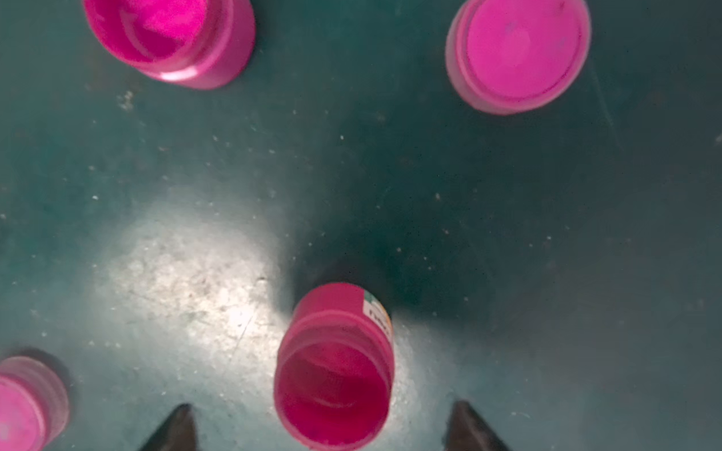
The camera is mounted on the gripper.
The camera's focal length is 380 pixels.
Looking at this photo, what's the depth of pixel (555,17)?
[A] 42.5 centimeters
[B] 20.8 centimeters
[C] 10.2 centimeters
[C]
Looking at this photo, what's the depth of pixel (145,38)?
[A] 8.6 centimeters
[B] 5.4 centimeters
[A]
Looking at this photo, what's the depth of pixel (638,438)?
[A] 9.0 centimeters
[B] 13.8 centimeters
[B]
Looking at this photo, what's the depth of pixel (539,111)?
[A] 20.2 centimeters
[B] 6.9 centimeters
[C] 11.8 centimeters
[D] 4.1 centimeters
[C]
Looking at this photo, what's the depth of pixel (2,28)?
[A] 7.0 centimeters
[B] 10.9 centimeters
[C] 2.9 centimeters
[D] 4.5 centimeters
[B]
